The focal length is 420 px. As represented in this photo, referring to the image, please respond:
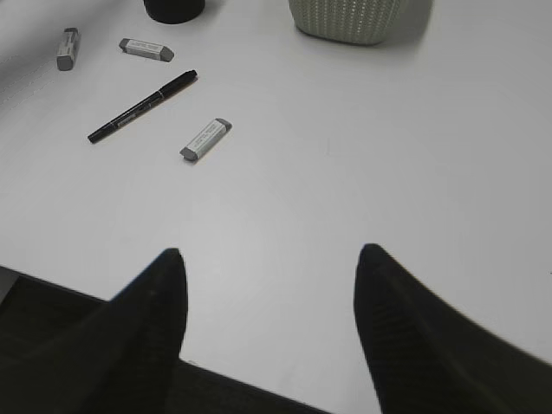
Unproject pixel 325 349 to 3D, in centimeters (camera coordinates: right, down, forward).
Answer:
(3.8, 11.0, 33.5)

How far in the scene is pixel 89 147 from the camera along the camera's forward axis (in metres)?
0.438

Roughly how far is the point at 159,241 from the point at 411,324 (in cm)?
32.9

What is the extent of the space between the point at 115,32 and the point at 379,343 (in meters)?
0.543

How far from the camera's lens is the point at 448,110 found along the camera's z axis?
0.452m

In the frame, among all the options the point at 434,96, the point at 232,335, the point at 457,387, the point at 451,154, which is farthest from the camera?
the point at 434,96

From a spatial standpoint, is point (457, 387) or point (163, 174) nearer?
point (457, 387)

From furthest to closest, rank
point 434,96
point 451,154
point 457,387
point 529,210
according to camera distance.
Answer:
point 434,96
point 451,154
point 529,210
point 457,387

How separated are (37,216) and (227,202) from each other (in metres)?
0.176

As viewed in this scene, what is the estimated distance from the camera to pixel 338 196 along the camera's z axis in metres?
0.402

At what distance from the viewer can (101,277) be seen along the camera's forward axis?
36.8 cm

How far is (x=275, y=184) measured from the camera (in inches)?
16.18

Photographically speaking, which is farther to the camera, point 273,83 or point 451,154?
point 273,83

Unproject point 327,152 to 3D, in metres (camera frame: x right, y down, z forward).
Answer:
(0.052, -0.056, 0.428)

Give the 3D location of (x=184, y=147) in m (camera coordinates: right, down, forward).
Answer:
(-0.091, -0.059, 0.421)

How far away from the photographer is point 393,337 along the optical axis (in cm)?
9.2

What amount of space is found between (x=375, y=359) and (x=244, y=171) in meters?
0.325

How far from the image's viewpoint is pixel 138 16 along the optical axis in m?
0.545

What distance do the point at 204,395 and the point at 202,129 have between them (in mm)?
809

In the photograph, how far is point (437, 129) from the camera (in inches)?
17.31

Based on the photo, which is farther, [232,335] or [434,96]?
[434,96]

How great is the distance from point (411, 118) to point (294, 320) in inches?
9.72

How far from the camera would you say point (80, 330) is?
80 mm
